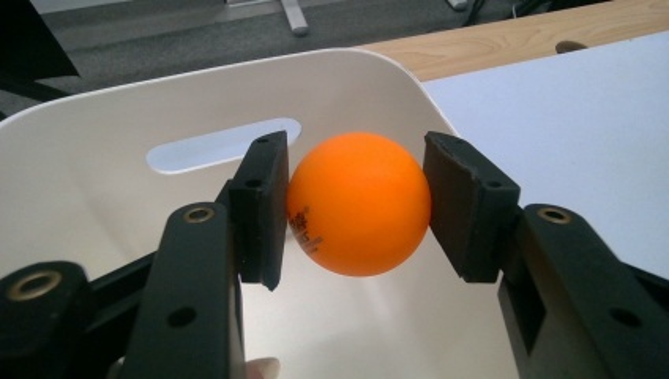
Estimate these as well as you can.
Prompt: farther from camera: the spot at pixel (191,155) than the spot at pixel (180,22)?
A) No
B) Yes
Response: A

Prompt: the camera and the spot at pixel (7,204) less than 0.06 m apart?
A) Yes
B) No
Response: B

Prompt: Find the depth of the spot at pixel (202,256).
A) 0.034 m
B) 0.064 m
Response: B

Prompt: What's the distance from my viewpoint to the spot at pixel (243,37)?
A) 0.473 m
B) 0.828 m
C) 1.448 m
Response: C

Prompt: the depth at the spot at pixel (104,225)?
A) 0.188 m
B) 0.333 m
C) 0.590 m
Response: A

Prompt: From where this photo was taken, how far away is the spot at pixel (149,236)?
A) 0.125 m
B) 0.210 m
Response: B

